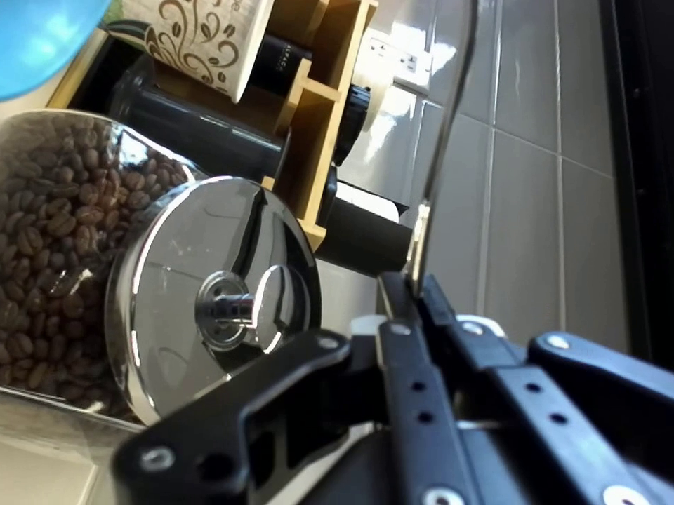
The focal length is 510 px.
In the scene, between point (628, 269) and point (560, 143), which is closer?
point (628, 269)

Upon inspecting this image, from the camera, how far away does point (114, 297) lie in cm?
19.8

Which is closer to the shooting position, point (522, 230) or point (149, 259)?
point (149, 259)

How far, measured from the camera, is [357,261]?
41.8cm

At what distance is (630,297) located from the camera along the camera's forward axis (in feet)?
2.043

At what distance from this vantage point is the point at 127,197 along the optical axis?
22.4 centimetres

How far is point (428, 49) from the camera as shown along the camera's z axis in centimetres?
69.0

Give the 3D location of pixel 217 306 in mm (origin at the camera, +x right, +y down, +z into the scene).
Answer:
(-58, 26, 245)

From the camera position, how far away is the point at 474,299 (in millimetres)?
553

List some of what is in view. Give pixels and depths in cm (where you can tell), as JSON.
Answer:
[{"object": "spoon", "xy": [429, 196]}, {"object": "bean jar", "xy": [40, 231], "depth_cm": 20.3}]

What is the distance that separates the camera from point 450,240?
0.573 metres

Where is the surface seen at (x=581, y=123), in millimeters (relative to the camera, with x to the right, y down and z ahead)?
(341, -181, 740)

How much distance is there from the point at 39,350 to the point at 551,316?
0.521 m

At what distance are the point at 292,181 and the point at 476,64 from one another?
42.8 centimetres

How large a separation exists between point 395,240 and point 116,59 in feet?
0.821

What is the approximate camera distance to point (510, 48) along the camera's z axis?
75.6 cm

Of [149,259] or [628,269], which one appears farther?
[628,269]

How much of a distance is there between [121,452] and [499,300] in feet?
1.717
